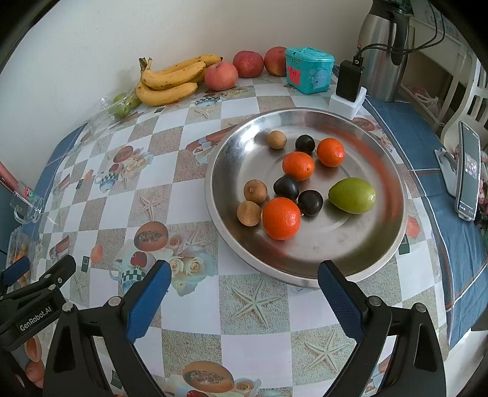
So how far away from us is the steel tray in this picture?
The camera sees the steel tray at a depth of 16.2 centimetres.
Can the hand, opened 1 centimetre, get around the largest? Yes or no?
No.
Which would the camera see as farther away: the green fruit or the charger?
For the green fruit versus the charger, the deeper object is the charger.
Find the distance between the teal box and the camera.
The teal box sits 25.7 centimetres from the camera.
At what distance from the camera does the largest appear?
From where the picture was taken, the largest is about 16.1 centimetres away.
